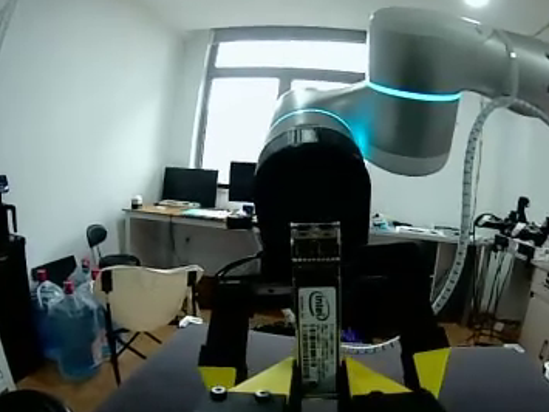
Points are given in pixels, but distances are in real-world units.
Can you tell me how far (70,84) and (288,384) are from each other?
2.531m

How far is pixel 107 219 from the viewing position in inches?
97.70

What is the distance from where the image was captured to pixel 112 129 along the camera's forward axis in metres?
2.429

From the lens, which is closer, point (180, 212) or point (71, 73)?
point (71, 73)

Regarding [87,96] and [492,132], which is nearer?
[87,96]

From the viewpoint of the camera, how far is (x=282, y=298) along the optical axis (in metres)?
0.195

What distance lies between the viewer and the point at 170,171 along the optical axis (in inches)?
125.99

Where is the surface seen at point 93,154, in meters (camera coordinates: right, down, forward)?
(-1.432, -0.432, 2.264)

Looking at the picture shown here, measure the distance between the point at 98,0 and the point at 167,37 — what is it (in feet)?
3.455

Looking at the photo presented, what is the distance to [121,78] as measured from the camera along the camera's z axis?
2412 millimetres

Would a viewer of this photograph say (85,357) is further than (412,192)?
No

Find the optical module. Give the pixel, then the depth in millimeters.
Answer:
(316, 305), 98 millimeters

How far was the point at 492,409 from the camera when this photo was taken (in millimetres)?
315

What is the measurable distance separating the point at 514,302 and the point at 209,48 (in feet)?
11.947

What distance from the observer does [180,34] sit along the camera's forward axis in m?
3.079

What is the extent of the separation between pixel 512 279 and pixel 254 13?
3.100 metres

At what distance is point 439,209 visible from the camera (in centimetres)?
264.8

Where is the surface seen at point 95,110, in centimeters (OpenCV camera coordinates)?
(-141.8, -76.3, 220.1)
